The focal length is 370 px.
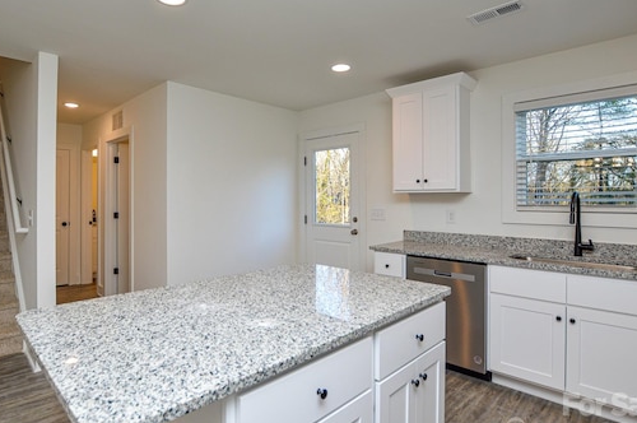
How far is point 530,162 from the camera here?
122 inches

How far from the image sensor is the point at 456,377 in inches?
116

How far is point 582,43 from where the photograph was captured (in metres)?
2.77

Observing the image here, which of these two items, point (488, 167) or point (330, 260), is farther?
point (330, 260)

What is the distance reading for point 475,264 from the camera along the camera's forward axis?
9.25 feet

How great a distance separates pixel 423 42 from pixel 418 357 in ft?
6.83

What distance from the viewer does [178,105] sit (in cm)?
341

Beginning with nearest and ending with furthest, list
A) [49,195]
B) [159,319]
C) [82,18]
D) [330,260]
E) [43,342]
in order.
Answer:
[43,342] < [159,319] < [82,18] < [49,195] < [330,260]

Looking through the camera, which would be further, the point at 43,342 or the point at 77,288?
the point at 77,288

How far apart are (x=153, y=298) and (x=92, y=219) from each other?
4890 millimetres

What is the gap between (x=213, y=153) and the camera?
371 centimetres

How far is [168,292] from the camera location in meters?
1.65

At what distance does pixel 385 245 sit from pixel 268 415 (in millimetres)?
2530

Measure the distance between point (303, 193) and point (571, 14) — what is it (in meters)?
3.00

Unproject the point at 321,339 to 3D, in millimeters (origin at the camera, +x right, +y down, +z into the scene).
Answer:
(4, 387, 1160)

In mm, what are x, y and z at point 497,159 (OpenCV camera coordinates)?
(1464, -434, 3229)

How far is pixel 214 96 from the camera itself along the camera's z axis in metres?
3.71

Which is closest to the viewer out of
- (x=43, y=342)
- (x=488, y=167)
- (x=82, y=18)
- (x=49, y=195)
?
(x=43, y=342)

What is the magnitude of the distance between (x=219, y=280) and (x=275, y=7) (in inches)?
61.0

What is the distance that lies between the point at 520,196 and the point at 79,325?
3123 millimetres

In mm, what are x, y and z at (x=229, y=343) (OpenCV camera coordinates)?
(-266, 388, 1105)

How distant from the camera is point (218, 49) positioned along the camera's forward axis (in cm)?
263

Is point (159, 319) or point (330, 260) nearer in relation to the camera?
point (159, 319)
